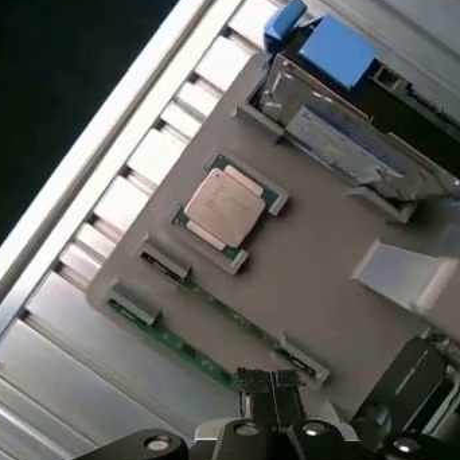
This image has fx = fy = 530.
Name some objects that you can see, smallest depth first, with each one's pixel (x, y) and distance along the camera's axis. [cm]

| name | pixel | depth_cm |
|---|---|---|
| green RAM stick | [151, 252] | 33.5 |
| green RAM stick | [155, 331] | 33.6 |

